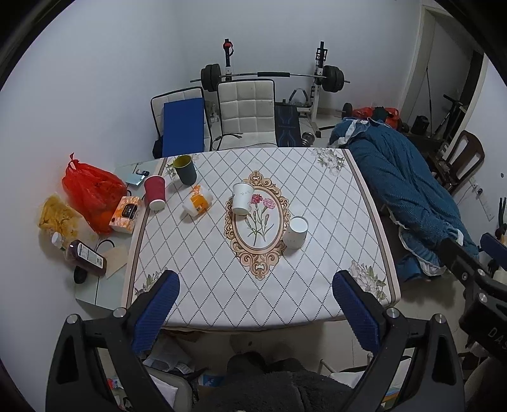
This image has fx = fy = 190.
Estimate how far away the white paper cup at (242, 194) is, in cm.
65.1
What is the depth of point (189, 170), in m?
0.68
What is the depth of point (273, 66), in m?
1.81
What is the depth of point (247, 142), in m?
1.36
